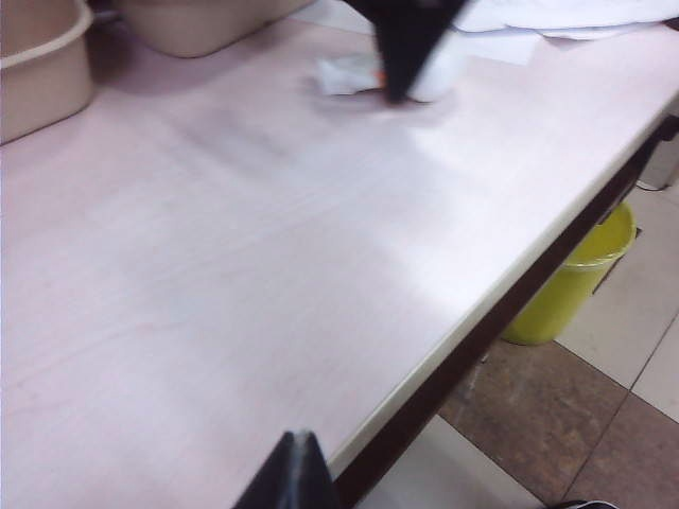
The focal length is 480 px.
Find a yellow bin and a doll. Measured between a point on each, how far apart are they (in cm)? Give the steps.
Yellow bin: at (572, 281), depth: about 80.2 cm
Doll: at (438, 77), depth: about 28.3 cm
Difference in the image plane: about 35.1 cm
Depth difference = 80.2 - 28.3 = 51.9 cm
Straight-line distance = sqrt(difference in the image plane^2 + depth difference^2) = sqrt(35.1^2 + 51.9^2) = 62.7 cm
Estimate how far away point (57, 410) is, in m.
0.17
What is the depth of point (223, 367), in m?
0.18
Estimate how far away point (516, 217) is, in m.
0.23
